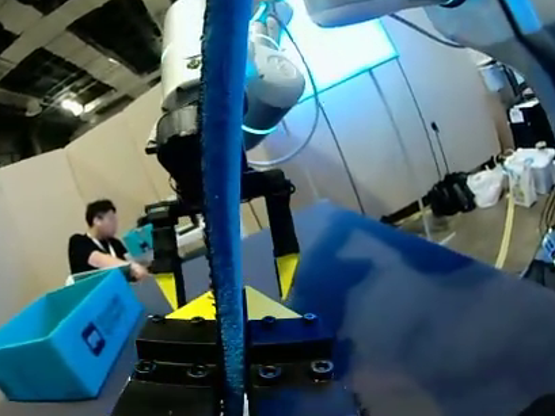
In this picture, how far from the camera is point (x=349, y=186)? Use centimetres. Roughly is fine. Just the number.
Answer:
222
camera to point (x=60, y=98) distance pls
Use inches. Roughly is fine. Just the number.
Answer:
174
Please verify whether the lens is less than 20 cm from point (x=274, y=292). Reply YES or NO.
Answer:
NO
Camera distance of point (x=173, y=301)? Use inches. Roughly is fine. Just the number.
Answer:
9
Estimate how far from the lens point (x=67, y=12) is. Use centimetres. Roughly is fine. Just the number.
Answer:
262
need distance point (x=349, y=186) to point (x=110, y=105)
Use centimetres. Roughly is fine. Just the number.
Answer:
540
